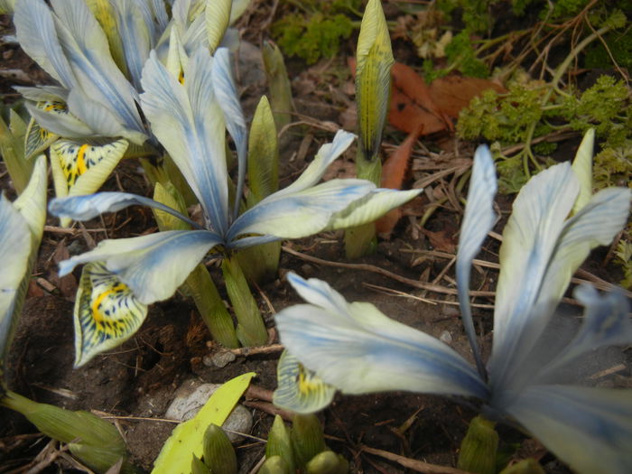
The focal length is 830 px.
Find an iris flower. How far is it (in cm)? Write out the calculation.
Pixel: (209, 180)
Endpoints: (79, 296), (341, 131)
Span in pixels = sqrt((341 - 79)^2 + (296 - 131)^2) = 310 px
Physical span ≈ 6.7 cm
Distance = focal length * physical span / span in pixels = 830 * 6.7 / 310 = 17.9 cm
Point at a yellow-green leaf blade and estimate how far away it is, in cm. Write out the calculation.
Pixel: (198, 427)
Endpoints: (159, 473), (249, 372)
Span in pixels = sqrt((249 - 159)^2 + (473 - 372)^2) = 135 px
Physical span ≈ 3.0 cm
Distance = focal length * physical span / span in pixels = 830 * 3.0 / 135 = 18.4 cm
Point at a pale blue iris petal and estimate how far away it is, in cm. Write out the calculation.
Pixel: (476, 236)
Endpoints: (479, 373), (483, 145)
Span in pixels = sqrt((483 - 479)^2 + (373 - 145)^2) = 228 px
Physical span ≈ 4.3 cm
Distance = focal length * physical span / span in pixels = 830 * 4.3 / 228 = 15.7 cm
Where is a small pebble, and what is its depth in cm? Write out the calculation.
Pixel: (198, 400)
Endpoints: (175, 395), (251, 426)
Span in pixels = sqrt((251 - 175)^2 + (426 - 395)^2) = 82 px
Physical span ≈ 2.0 cm
Distance = focal length * physical span / span in pixels = 830 * 2.0 / 82 = 20.2 cm
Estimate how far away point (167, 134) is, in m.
0.19
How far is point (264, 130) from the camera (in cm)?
20.5
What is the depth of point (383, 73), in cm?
20.1
